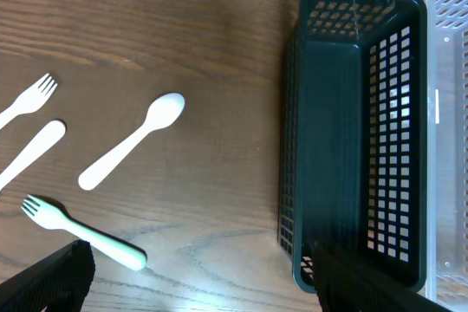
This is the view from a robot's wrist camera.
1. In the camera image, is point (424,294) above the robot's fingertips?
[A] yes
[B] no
B
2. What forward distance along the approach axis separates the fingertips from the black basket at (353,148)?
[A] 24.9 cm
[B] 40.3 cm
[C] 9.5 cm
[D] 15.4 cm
A
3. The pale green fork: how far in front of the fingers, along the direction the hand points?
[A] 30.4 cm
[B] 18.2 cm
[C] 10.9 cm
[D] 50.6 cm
B
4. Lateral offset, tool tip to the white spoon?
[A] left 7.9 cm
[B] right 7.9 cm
A
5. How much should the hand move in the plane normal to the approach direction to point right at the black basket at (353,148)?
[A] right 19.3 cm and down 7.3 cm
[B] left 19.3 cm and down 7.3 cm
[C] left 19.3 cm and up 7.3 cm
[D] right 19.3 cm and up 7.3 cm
A
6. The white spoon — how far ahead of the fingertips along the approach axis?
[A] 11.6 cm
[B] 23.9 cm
B
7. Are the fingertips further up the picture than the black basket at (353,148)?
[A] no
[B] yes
A
